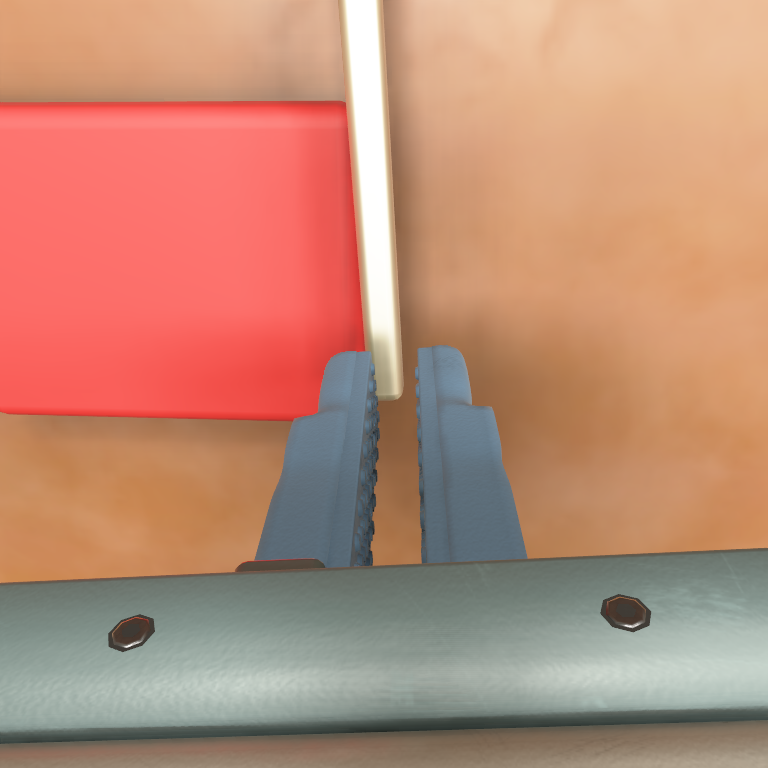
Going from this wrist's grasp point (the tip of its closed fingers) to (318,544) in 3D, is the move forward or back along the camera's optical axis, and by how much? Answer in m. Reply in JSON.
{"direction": "back", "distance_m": 0.065}

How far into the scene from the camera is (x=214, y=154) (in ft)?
0.62

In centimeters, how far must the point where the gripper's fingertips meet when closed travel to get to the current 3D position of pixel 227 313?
7.2

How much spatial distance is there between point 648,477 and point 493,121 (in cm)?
13.8

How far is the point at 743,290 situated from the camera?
21.4 cm

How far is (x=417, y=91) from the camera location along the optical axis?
19.4 centimetres

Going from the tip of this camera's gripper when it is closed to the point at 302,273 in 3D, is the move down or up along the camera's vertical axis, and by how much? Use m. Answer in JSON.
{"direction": "up", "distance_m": 0.033}

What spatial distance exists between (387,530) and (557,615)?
0.20 m

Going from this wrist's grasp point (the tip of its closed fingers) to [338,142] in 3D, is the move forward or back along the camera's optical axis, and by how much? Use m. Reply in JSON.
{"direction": "forward", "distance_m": 0.021}

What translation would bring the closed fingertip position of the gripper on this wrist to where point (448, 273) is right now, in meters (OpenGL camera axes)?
(0.017, 0.036, -0.054)

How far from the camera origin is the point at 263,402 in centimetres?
22.4

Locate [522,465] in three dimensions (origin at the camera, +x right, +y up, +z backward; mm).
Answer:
(51, -30, -250)

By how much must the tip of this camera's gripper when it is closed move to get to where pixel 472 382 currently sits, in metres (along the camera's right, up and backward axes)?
(0.027, 0.001, -0.072)

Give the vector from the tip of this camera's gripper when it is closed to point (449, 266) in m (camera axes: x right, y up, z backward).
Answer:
(0.018, 0.038, -0.053)

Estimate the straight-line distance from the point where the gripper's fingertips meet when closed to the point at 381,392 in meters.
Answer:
0.03

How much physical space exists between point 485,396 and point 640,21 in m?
0.12

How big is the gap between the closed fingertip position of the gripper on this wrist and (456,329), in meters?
0.07

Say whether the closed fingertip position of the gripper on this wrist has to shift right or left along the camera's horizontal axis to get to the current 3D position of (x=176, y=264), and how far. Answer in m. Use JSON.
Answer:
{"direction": "left", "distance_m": 0.065}

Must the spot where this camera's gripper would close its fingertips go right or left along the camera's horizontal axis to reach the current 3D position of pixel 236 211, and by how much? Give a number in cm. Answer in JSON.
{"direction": "left", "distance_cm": 4.5}

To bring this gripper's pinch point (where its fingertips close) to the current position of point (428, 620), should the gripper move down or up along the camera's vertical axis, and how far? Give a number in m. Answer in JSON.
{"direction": "down", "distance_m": 0.024}
